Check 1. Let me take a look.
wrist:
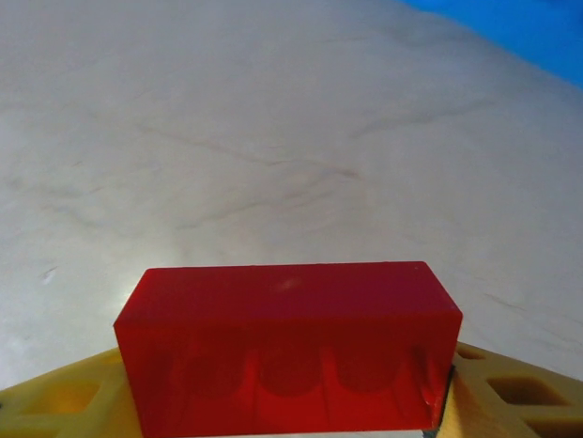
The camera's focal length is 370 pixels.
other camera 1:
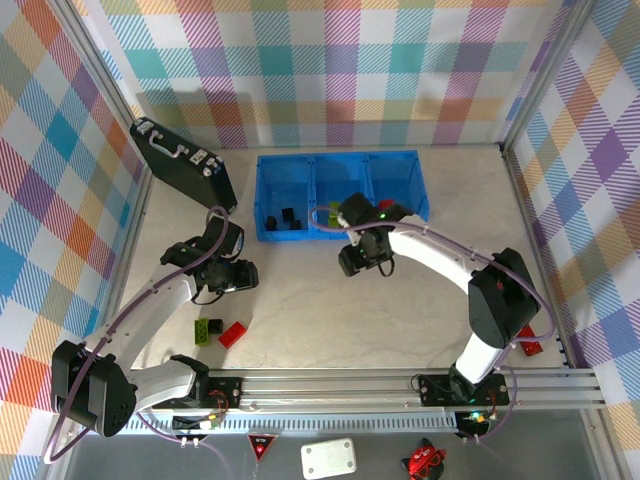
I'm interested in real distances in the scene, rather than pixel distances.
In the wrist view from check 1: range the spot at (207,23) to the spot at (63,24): 0.064 m
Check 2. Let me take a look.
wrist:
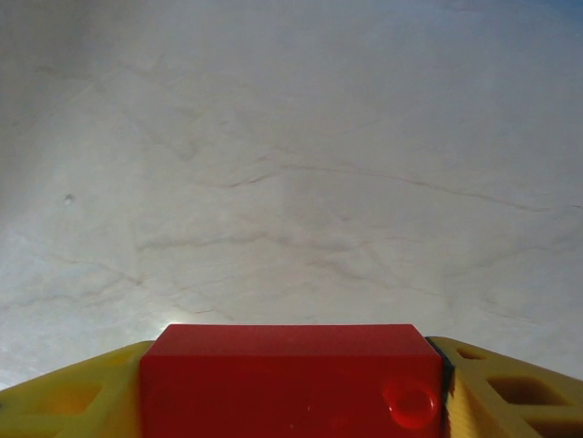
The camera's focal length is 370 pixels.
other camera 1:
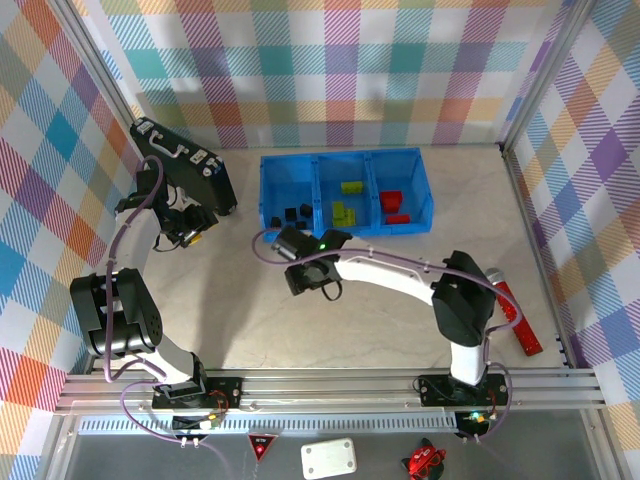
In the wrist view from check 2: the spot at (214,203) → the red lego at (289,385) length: 0.123 m
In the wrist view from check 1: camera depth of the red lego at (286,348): 0.071 m
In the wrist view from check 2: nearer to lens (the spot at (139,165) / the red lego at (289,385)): the red lego at (289,385)
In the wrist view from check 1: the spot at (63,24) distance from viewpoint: 0.159 m
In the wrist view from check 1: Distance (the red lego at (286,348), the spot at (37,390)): 0.047 m
